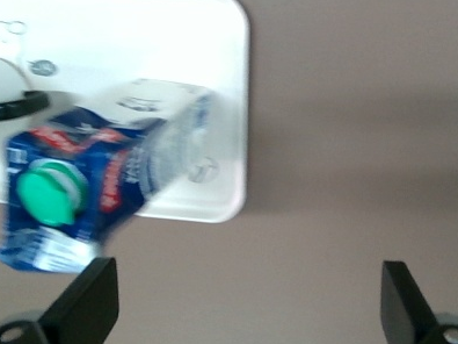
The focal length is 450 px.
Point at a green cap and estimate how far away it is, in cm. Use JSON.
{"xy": [52, 188], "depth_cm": 23.6}
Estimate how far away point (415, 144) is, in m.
0.409
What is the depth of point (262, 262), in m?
0.455
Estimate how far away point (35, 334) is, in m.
0.107
